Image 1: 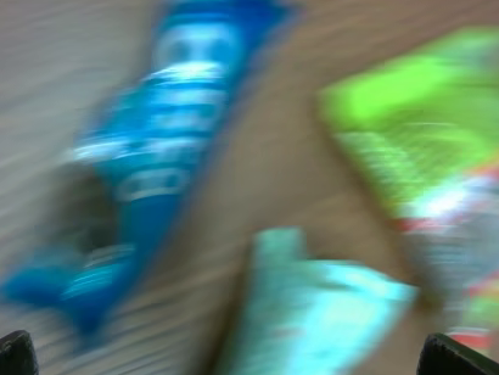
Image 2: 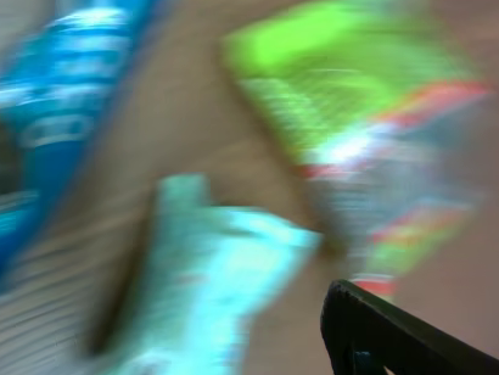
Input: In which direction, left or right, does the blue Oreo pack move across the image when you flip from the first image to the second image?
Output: Left
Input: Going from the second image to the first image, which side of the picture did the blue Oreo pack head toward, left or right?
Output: Right
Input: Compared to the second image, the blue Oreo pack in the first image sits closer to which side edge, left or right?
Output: Right
